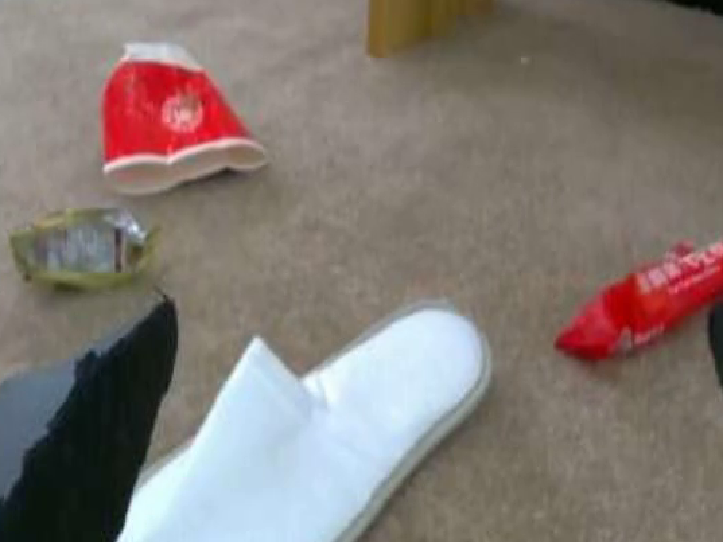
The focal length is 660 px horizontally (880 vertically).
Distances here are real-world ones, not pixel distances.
Between the point at <659, 238> and the point at <440, 392>, the distance is 31.1 centimetres.
From the lens, the point at <217, 231> is about 58.2 centimetres away.
Measured from the camera, the point at <659, 238> is 61.1 centimetres away.
